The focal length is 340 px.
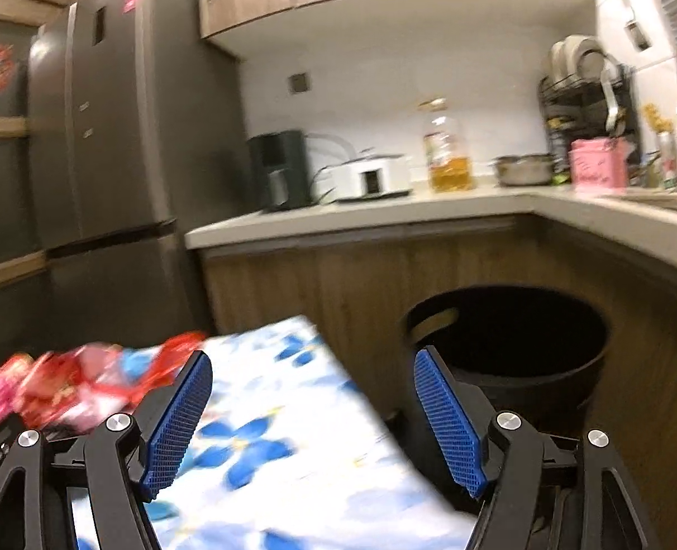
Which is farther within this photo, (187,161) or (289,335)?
(187,161)

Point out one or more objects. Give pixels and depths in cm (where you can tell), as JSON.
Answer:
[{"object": "white cooker", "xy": [368, 177], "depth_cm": 105.0}, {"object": "dark appliance", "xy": [279, 170], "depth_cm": 115.2}, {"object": "steel pot", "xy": [525, 170], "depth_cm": 101.8}, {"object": "dish rack", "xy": [586, 86]}, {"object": "pink box", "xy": [597, 165], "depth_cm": 61.9}, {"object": "oil bottle", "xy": [449, 151], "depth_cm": 107.5}]

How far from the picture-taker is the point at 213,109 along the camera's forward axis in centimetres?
111.2

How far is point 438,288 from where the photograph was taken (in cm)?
87.5

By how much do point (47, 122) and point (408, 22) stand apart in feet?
4.875

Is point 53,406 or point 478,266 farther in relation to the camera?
point 478,266

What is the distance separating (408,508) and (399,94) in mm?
1404

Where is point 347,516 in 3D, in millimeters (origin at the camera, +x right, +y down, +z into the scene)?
(10, 172, 198)

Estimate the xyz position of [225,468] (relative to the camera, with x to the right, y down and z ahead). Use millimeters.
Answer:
(-94, 167, 247)

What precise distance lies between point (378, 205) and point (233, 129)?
2.621 ft

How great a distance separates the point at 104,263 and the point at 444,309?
39.79 inches

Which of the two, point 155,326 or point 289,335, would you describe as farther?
point 155,326

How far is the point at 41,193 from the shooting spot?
90.5 cm

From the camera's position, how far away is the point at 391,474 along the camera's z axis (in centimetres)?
24.3

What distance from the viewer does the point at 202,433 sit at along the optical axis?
0.959 feet

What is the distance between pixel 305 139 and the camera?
4.434ft

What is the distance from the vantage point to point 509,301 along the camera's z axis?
1.303 ft

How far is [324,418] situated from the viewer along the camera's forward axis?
32.5 cm
